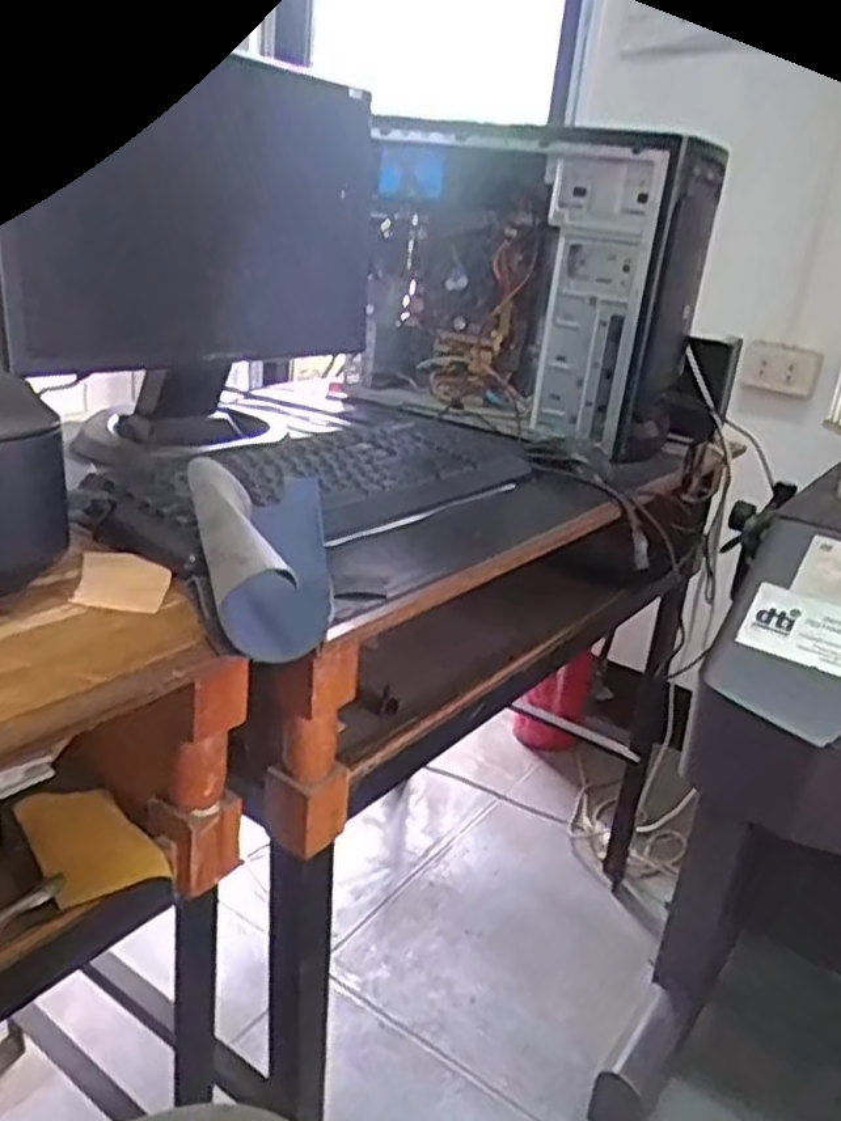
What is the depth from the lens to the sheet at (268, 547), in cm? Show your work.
Edges: (213, 460), (256, 663)
Real size across the view ≈ 14.1 cm
Apparent size = sqrt((256 - 213)^2 + (663 - 460)^2) = 208 px
Focal length ≈ 870 px
Distance from the camera = focal length * real size / apparent size = 870 * 14.1 / 208 = 59.0 cm
